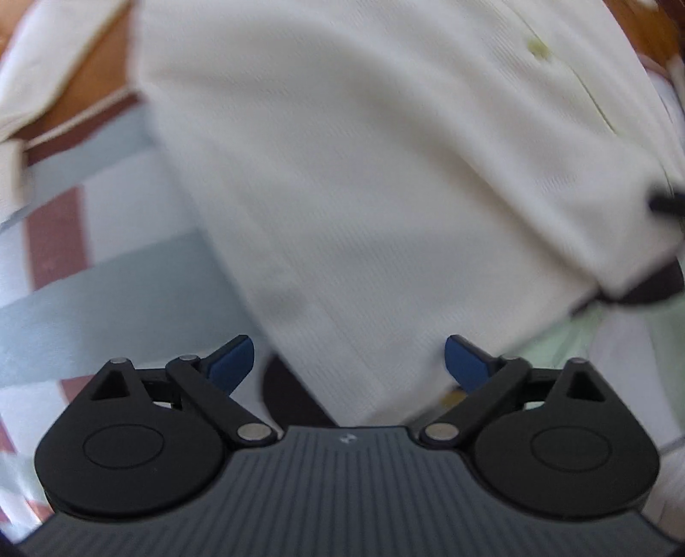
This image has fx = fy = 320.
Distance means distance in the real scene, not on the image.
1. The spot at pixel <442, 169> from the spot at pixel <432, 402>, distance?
121 mm
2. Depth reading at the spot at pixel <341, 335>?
149 mm
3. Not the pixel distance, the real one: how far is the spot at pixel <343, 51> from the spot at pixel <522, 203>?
132 mm
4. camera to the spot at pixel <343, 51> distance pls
144 mm
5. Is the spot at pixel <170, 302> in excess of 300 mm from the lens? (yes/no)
no
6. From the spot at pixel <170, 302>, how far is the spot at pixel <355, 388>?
107 mm
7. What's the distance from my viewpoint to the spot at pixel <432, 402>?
148 mm
